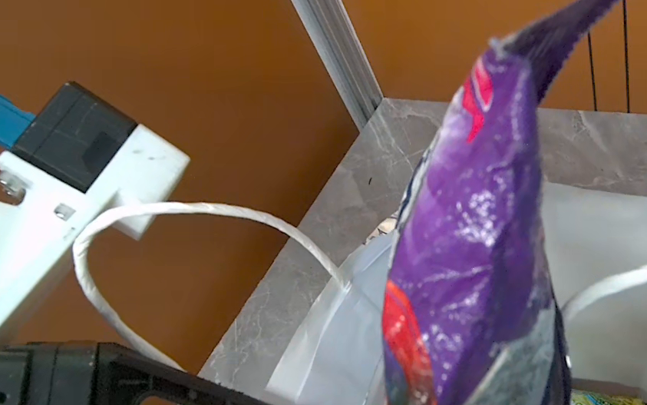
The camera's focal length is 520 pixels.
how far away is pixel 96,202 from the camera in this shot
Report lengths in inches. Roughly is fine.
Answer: Approximately 8 in.
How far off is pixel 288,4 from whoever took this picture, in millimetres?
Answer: I'd say 688 mm.
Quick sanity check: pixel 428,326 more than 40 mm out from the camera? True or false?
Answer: True.
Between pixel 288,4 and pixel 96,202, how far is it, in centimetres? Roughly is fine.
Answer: I get 55 cm.
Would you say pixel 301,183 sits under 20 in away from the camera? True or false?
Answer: False.
